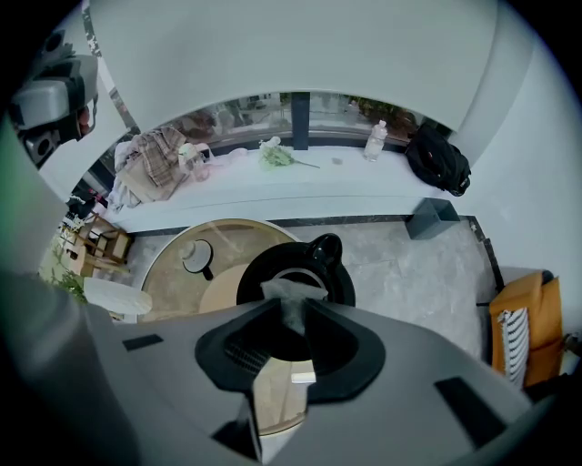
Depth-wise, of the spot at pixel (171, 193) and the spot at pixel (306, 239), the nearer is the spot at pixel (171, 193).
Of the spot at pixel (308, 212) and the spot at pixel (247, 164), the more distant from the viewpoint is the spot at pixel (308, 212).
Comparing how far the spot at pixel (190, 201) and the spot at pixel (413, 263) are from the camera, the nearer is the spot at pixel (190, 201).
